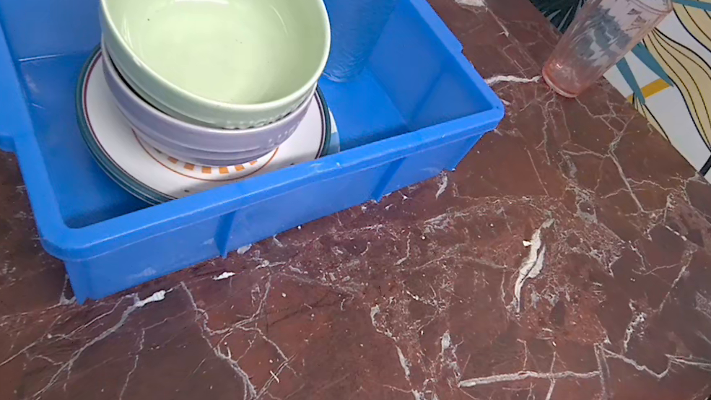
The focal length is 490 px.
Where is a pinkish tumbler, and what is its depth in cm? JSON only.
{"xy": [627, 6], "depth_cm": 54.9}
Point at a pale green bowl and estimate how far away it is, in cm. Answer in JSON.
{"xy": [214, 14], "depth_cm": 38.7}
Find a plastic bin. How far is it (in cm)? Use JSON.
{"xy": [416, 111], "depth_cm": 49.9}
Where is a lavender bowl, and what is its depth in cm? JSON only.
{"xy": [219, 147], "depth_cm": 33.0}
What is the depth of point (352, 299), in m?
0.392
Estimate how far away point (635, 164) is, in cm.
62.1
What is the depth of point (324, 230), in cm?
41.9
